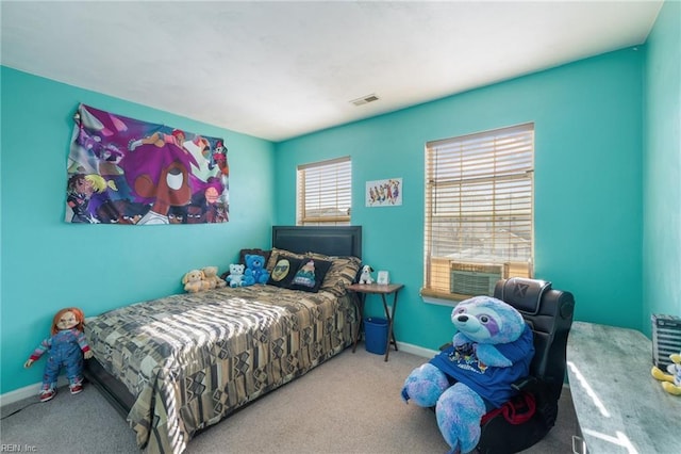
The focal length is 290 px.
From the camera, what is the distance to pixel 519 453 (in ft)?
5.66

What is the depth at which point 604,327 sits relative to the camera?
201cm

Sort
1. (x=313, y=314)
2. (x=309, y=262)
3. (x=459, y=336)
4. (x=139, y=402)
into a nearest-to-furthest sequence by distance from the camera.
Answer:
(x=139, y=402) → (x=459, y=336) → (x=313, y=314) → (x=309, y=262)

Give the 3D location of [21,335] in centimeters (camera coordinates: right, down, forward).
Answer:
(-260, 88, 239)

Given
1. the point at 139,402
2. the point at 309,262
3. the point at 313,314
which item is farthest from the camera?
the point at 309,262

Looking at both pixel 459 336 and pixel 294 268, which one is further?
pixel 294 268

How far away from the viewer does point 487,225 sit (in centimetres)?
275

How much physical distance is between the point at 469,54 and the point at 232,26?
5.58 ft

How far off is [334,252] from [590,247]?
8.18ft

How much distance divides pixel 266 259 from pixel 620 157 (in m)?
3.65

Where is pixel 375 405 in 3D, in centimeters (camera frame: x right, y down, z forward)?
(26, 136, 223)

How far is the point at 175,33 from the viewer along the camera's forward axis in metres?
1.95

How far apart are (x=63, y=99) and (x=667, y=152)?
4.43m

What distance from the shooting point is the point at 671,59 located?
156 cm

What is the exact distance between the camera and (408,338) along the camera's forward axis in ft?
10.5

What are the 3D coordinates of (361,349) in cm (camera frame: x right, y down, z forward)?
(23, 138, 331)

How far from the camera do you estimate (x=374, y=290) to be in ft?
9.70

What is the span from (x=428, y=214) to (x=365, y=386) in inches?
69.3

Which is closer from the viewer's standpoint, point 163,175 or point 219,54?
point 219,54

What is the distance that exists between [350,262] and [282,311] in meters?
1.13

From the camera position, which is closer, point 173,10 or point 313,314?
point 173,10

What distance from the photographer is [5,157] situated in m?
2.32

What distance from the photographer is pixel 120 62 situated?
229 centimetres
